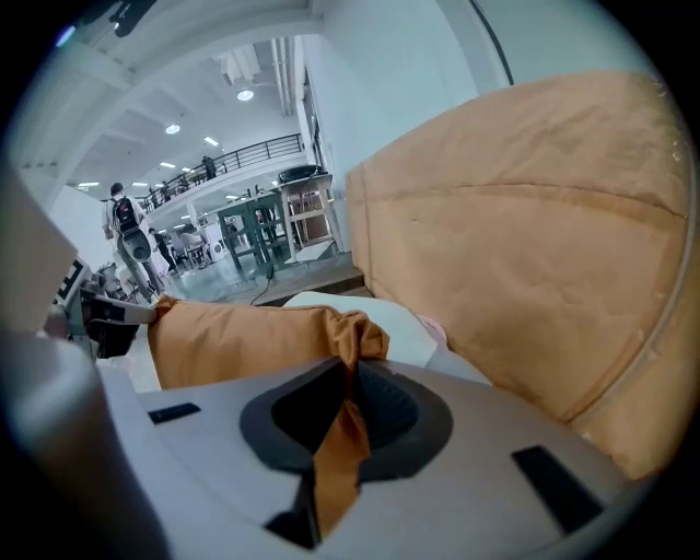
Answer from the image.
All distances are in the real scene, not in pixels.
The distance separating point 271,214 and point 482,211 is roughly 220.5 centimeters.
Between point 482,211 and point 440,179, the lens is nearest to point 482,211.
The vector from point 318,230 to point 487,357 has a length of 261.6 centimeters.
